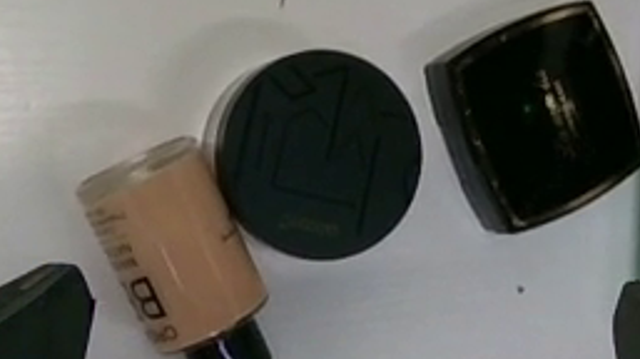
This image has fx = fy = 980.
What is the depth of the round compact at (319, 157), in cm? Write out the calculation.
Actual span ≈ 6.1 cm
Opposite edges: (286, 57), (352, 256)
Apparent span = √((352 - 286)² + (256 - 57)²) = 210 px
Depth = focal length · actual span / apparent span = 980 · 6.1 / 210 = 28.5 cm
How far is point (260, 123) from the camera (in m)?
0.28
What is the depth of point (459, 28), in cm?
33.2
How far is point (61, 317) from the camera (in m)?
0.14
